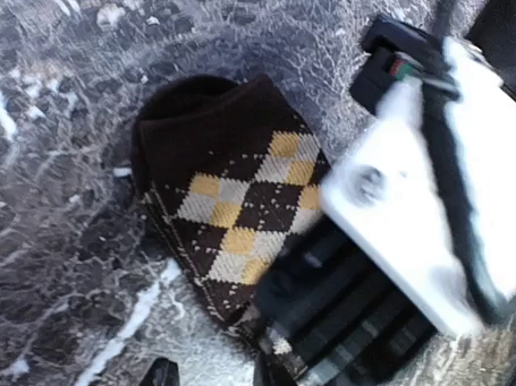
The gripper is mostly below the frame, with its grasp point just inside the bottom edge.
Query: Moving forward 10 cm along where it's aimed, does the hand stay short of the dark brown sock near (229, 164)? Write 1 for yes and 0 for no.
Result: 0
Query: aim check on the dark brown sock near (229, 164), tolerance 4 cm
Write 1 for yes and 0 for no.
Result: 1
